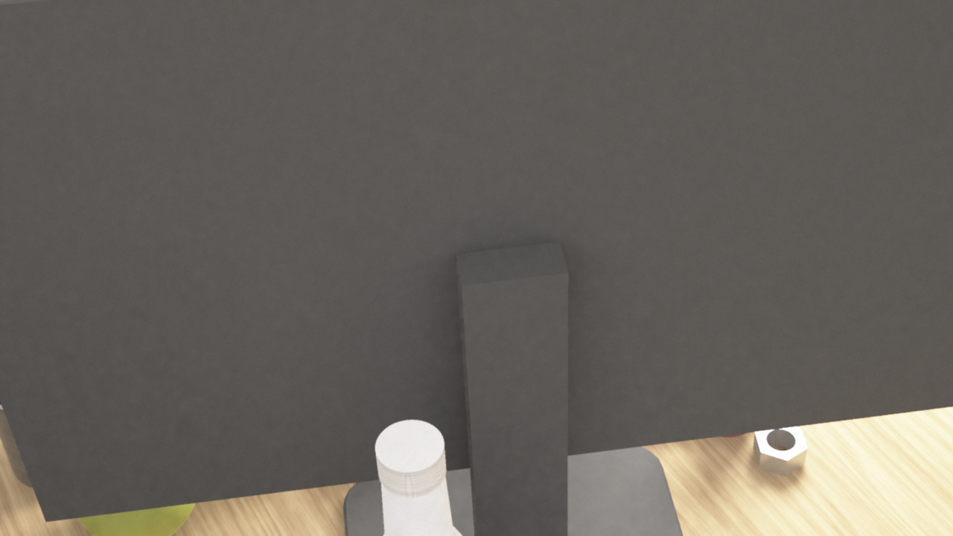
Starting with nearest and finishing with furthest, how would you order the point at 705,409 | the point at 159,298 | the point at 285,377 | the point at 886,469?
the point at 159,298
the point at 285,377
the point at 705,409
the point at 886,469

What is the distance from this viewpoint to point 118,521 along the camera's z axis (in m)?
0.924

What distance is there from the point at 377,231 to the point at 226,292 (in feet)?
0.283

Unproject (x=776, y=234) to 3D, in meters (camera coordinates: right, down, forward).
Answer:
(0.161, -0.018, 0.777)

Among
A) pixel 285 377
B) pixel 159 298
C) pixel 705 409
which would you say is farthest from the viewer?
pixel 705 409

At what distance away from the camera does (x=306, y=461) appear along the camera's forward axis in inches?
33.38

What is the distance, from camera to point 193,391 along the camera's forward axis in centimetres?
79.8

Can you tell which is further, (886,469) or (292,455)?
(886,469)

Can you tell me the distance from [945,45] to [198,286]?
393 millimetres

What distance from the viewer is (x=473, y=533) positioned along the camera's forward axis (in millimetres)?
955

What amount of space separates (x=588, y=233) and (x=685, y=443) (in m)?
0.309

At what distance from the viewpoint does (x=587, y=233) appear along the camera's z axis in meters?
0.759

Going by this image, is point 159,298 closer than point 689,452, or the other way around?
point 159,298

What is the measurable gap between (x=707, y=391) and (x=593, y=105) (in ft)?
0.745

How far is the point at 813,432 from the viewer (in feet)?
3.351

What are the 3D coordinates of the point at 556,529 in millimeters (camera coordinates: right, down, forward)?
(49, 159, 878)

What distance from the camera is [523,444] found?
823mm

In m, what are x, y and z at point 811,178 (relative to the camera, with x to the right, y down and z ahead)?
(0.175, -0.047, 0.754)

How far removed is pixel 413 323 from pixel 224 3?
0.722ft

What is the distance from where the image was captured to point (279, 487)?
860 mm

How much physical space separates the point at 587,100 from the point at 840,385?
0.905ft

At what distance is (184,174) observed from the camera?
0.700 metres
